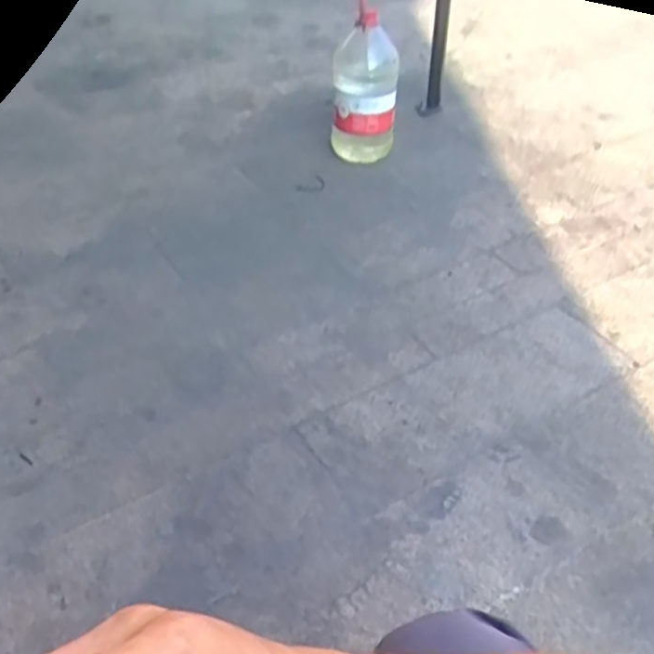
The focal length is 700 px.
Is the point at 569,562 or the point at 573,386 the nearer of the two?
the point at 569,562

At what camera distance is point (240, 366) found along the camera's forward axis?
3.751 ft

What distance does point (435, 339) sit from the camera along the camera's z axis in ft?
4.071

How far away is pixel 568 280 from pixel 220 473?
2.410ft

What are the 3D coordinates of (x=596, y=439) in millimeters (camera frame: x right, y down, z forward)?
(418, 175, 1094)

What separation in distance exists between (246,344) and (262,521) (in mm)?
322

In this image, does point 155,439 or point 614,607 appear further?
point 155,439

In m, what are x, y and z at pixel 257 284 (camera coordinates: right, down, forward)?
(-0.126, -0.077, 1.280)

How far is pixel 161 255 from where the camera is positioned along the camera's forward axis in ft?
4.469

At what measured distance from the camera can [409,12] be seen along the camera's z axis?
7.999 ft

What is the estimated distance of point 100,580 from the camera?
0.899 meters

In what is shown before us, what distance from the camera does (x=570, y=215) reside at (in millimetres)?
1469

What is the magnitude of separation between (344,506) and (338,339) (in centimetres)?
32.6

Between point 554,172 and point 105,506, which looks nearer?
point 105,506

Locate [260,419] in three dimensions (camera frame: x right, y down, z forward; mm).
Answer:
(-103, 143, 1083)

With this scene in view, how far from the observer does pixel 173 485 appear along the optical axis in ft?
3.310

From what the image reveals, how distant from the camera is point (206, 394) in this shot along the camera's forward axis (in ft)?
3.656

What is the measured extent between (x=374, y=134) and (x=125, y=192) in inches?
22.03

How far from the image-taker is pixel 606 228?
4.729 ft

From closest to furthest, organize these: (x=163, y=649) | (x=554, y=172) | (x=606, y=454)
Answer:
(x=163, y=649) < (x=606, y=454) < (x=554, y=172)

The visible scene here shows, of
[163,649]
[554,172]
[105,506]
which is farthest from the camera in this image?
[554,172]

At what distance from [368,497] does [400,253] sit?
54.9cm

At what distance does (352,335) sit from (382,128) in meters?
0.562
